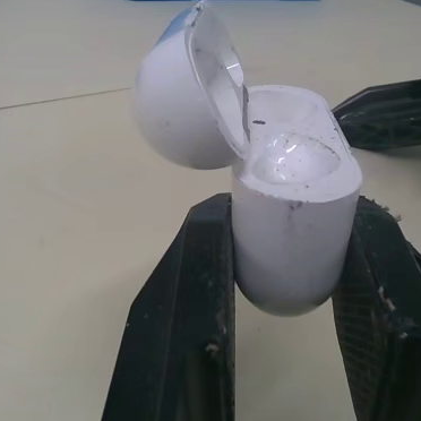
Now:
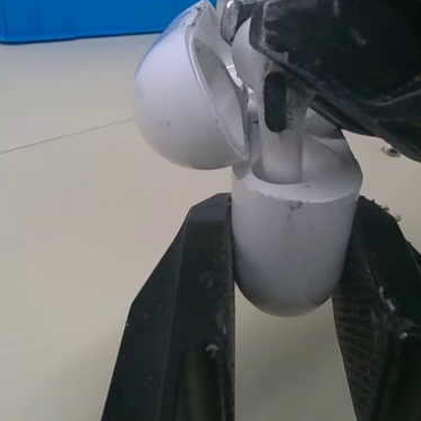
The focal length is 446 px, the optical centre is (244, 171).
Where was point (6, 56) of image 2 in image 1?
[133, 10]
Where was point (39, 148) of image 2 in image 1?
hidden
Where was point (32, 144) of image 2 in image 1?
hidden
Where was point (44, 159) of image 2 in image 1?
hidden
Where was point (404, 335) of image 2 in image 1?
on the gripper
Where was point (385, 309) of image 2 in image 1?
on the gripper
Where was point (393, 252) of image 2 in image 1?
on the gripper
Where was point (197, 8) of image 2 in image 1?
on the gripper
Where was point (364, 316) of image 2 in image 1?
on the gripper
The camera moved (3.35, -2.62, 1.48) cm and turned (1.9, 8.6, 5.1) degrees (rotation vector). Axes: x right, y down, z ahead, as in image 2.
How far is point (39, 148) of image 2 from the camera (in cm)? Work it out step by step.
Same point in image 1: hidden, so can't triangulate
Depth: about 27.8 cm
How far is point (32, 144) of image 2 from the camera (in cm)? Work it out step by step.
Same point in image 1: hidden, so can't triangulate
Depth: about 28.3 cm
